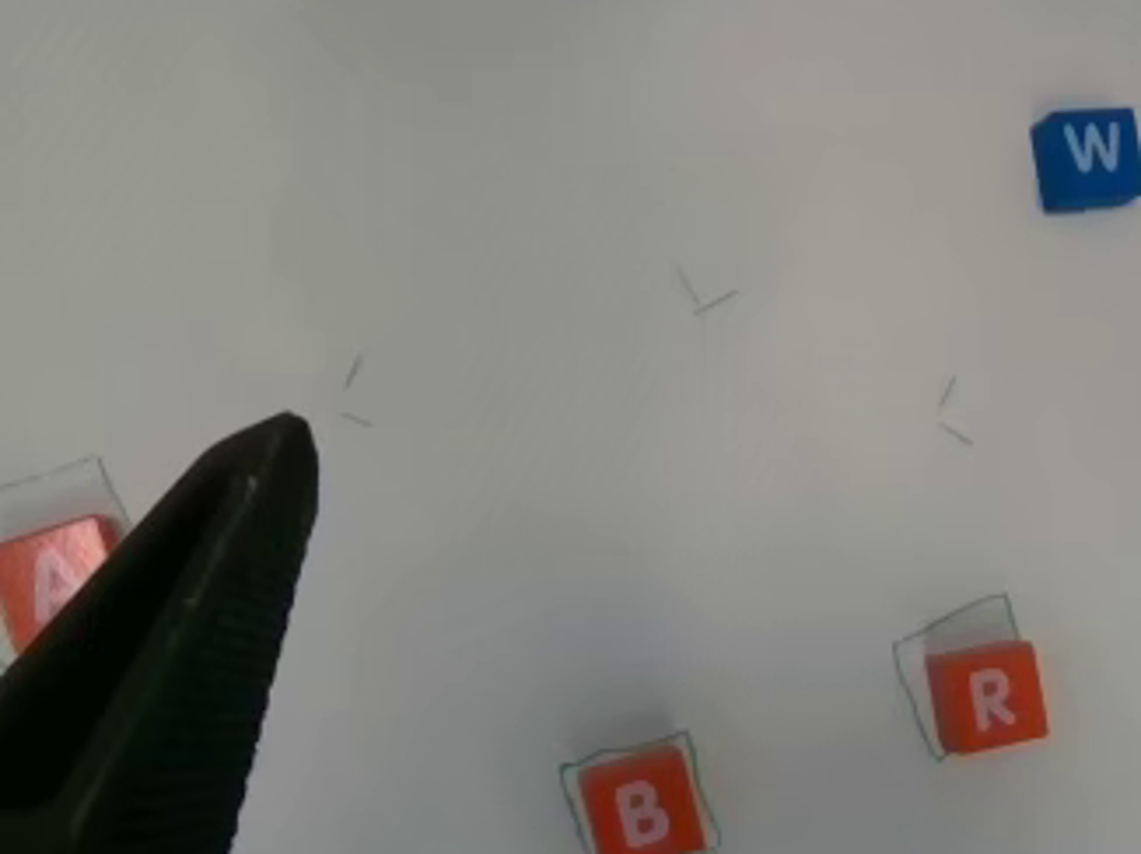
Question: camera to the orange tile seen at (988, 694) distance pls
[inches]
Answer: 13.4 inches.

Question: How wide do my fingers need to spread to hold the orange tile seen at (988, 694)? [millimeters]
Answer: 32 millimeters.

